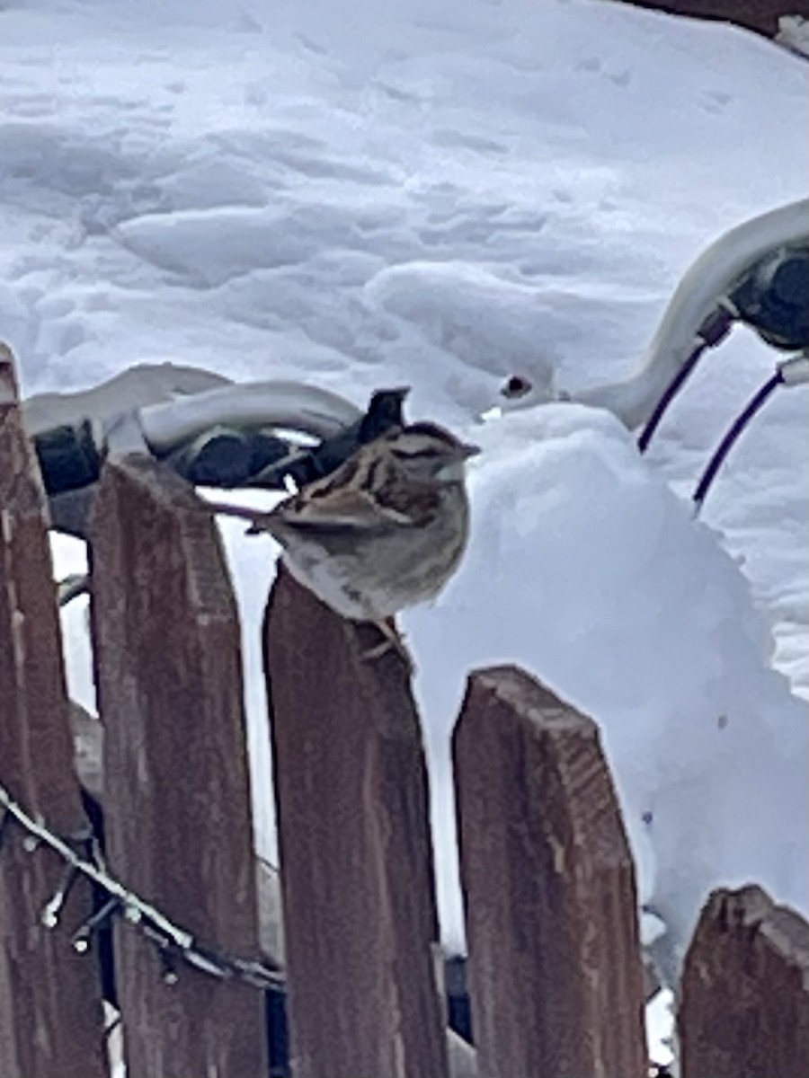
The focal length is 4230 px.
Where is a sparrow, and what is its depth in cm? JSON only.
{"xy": [377, 524], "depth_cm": 207.4}
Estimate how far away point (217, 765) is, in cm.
202.9
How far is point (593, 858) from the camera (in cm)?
184.2
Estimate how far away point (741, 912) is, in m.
1.805
